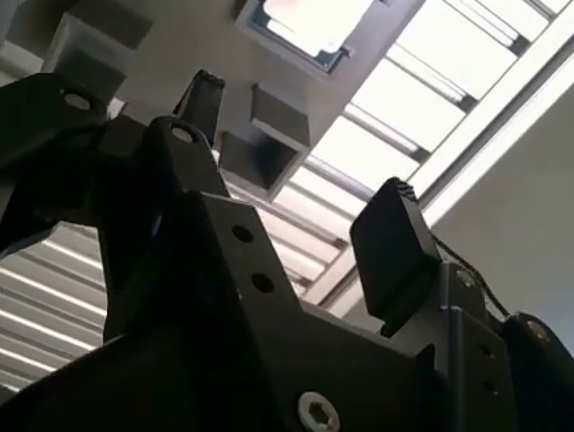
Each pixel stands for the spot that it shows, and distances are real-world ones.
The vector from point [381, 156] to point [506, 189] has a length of 1144 mm.
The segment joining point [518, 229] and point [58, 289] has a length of 1298 mm.
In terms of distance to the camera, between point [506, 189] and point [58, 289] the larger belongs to point [506, 189].
